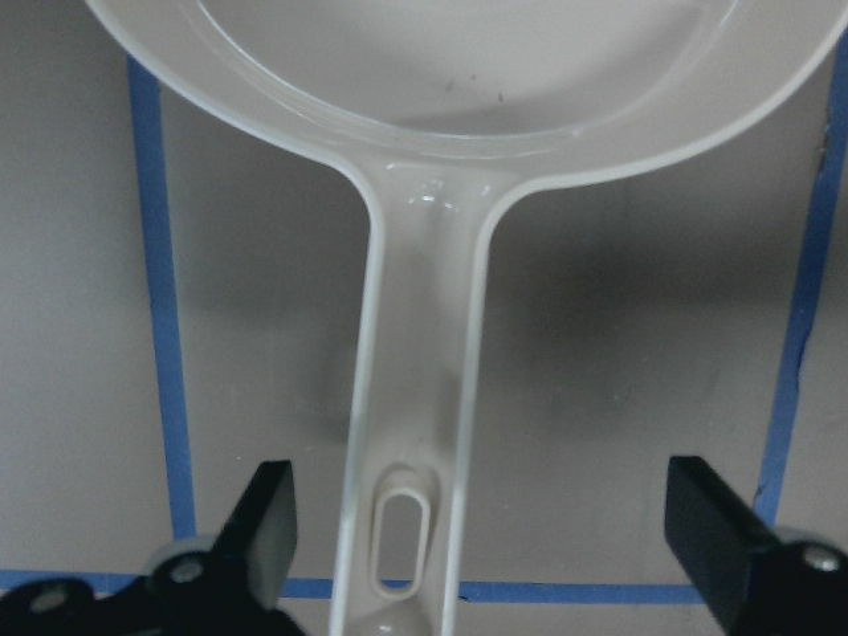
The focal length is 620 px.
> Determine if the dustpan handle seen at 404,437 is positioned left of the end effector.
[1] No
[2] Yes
2
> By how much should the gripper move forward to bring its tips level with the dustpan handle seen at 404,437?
0.7 centimetres.
